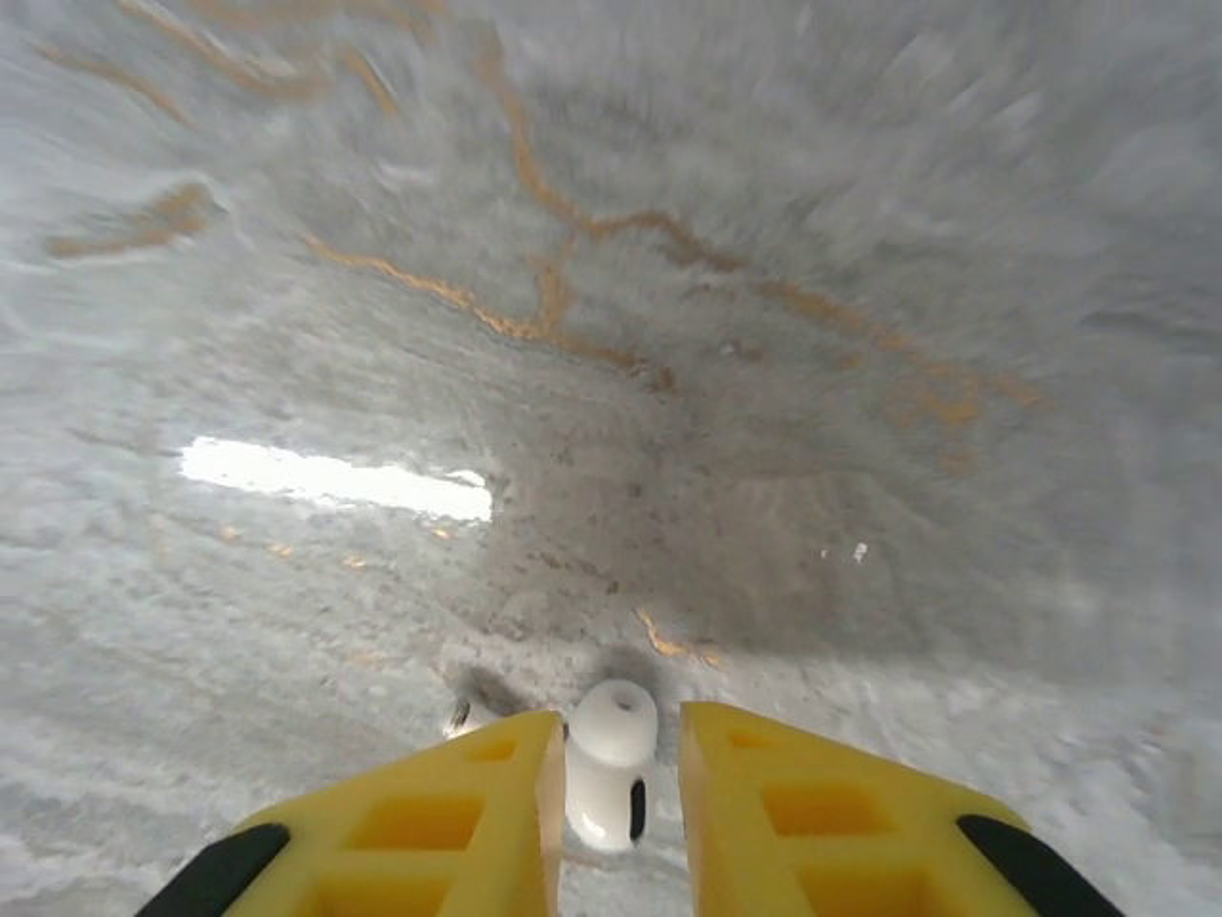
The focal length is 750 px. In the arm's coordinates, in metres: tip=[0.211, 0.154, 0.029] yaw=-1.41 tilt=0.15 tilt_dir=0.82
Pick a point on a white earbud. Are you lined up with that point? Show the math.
White earbud: pixel (613, 725)
Spot straight below the gripper: (630, 677)
Error right in the image: about -0.002 m
Error up in the image: about -0.006 m
Image right, in the arm's axes = (cos(yaw), sin(yaw)) = (cos(-1.41), sin(-1.41)) = (0.160, -0.987)
Image up, in the arm's axes = (-sin(yaw), cos(yaw)) = (0.987, 0.160)
Move = error right * image right + error up * image up = -0.002 * (0.160, -0.987) + (-0.006) * (0.987, 0.160) = (-0.006, 0.001) m
Goal = tip + move = (0.211, 0.154) + (-0.006, 0.001) = (0.205, 0.155) m
Distance to move = sqrt((-0.006)^2 + 0.001^2) = 0.006 m
Lined up (within 0.02 m)? 0.006 < 0.02, so yes
